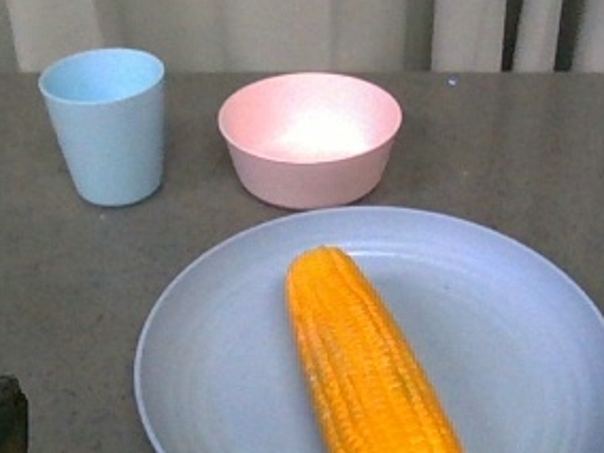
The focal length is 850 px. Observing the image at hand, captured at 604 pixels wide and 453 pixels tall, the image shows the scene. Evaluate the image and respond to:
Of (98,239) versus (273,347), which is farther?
(98,239)

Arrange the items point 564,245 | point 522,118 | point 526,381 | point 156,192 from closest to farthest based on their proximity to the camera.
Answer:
point 526,381
point 564,245
point 156,192
point 522,118

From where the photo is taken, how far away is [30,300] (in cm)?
48.0

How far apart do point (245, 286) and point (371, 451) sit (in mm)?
150

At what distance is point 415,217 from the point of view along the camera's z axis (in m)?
0.492

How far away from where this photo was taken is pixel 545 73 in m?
0.728

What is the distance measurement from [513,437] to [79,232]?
0.293 metres

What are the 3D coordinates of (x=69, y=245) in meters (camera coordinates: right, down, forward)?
(-0.143, 0.012, 0.523)

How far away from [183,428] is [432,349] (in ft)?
0.435

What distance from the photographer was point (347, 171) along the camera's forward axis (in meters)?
0.530

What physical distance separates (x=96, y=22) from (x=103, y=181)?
0.209 m

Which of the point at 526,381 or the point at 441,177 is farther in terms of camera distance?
the point at 441,177

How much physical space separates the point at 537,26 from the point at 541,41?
1.4cm

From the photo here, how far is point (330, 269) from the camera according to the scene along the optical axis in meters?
0.432

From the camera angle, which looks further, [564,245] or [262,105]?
[262,105]

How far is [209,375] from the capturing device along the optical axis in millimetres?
418

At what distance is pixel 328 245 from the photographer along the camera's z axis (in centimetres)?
49.0

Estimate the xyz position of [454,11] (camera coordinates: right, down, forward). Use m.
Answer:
(0.125, -0.177, 0.692)

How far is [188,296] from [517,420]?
0.174 meters

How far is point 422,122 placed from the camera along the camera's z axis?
653mm

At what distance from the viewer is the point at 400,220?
19.42 inches

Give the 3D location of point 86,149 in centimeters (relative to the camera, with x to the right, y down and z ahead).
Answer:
(-13.4, -4.8, 52.5)

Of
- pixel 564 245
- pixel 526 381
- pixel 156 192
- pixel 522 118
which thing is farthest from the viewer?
pixel 522 118
